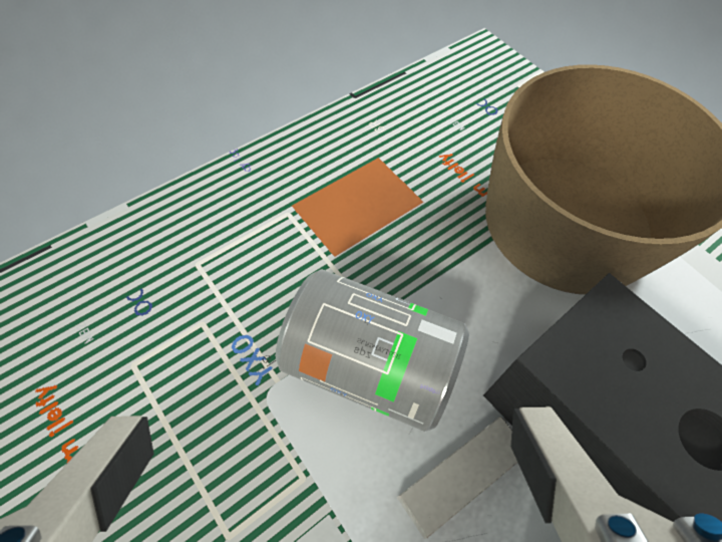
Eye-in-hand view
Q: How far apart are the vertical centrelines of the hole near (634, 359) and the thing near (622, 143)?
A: About 15.8 centimeters
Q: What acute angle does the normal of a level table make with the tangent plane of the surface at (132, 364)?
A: About 90 degrees
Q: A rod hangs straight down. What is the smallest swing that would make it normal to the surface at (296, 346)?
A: About 48 degrees
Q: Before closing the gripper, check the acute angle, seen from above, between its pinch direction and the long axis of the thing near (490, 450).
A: About 34 degrees
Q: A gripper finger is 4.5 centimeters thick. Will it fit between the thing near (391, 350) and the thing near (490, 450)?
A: Nope
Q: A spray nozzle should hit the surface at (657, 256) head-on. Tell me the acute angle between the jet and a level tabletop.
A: About 5 degrees
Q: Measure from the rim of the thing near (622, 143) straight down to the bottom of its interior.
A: About 9.1 centimeters
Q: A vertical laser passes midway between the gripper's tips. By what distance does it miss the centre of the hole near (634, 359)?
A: About 18.8 centimeters
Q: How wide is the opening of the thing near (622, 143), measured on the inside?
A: About 16.4 centimeters
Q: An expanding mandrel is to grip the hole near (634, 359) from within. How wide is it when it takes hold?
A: About 1.4 centimeters
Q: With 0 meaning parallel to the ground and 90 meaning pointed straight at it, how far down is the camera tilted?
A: About 60 degrees
